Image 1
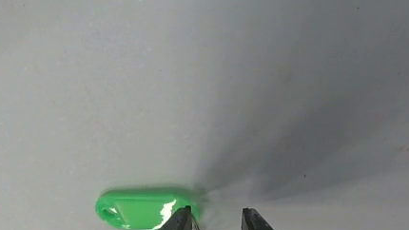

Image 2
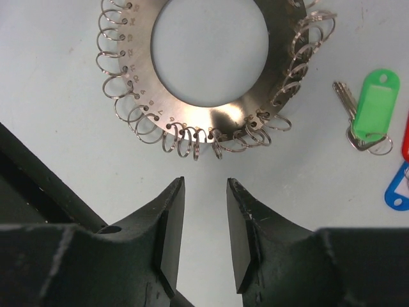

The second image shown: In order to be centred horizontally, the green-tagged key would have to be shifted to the left.
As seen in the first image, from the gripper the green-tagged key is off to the left.
